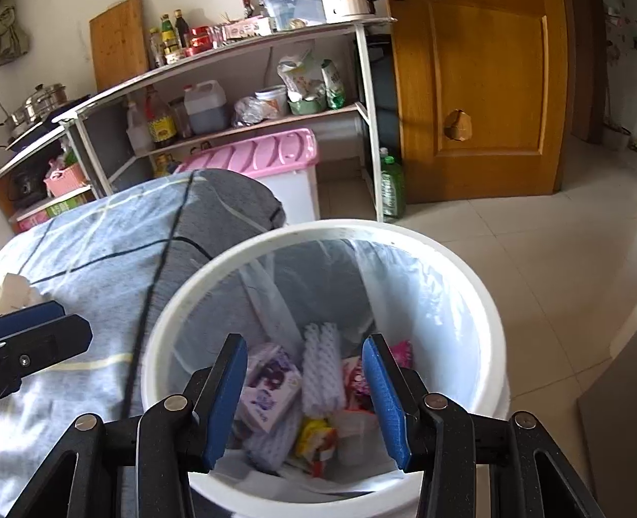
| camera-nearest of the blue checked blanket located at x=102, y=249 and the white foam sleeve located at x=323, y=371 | white foam sleeve |
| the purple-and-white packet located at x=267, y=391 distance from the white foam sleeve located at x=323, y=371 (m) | 0.056 |
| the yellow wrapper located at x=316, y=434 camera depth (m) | 0.243 |
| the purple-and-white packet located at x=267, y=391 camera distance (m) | 0.245 |
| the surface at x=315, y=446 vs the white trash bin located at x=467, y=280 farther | surface at x=315, y=446 |
